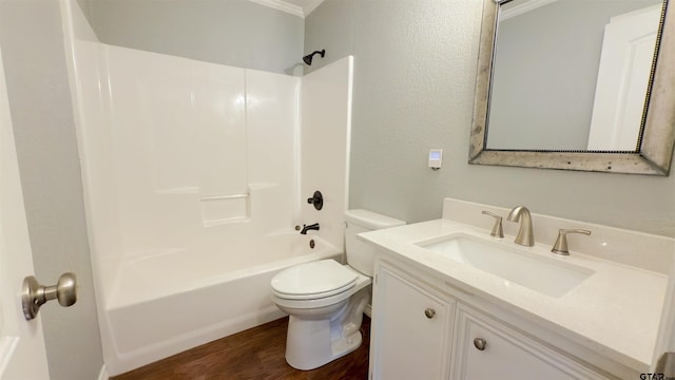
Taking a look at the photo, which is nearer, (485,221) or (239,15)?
(485,221)

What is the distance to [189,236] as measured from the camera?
217 centimetres

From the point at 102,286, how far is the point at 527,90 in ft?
7.17

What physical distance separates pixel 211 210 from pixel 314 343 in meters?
1.39

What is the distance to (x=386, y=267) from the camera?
42.4 inches

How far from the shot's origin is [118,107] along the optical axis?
1.86m

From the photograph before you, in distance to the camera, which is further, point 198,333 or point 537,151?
point 198,333

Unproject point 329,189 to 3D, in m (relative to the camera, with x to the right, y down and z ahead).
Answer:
(-0.07, 0.00, 2.24)

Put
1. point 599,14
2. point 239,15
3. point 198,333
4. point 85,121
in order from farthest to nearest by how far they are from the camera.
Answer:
point 239,15 → point 198,333 → point 85,121 → point 599,14

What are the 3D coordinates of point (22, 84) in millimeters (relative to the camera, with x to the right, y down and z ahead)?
(-829, -276, 710)

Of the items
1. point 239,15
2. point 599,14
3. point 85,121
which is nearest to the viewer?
point 599,14

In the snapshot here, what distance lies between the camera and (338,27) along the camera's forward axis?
2.06m

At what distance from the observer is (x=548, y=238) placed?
1.03 m

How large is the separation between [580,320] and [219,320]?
172cm

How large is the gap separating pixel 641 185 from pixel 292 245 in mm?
2256

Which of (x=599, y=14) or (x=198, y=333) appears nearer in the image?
(x=599, y=14)

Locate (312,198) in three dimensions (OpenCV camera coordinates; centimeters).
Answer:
(-22, 8, 239)

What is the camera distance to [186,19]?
2014mm

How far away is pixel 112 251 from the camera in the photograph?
1.72 metres

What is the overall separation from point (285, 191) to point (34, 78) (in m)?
1.87

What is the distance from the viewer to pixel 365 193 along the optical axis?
191 cm

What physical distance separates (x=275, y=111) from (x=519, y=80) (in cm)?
190

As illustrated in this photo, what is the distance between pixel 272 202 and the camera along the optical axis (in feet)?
8.30
